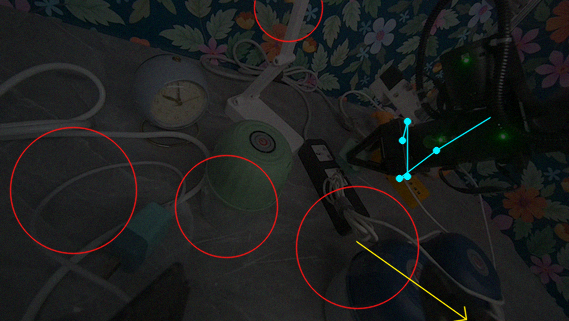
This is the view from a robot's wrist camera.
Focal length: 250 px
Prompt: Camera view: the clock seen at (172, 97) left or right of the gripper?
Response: Left.

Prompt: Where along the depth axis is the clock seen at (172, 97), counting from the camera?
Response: Approximately 11.9 inches.

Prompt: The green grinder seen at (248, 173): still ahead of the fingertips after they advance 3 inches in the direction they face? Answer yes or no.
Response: Yes.

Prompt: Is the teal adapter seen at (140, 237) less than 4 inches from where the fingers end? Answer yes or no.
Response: No.

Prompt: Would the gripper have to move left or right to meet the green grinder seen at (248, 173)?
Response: Left.

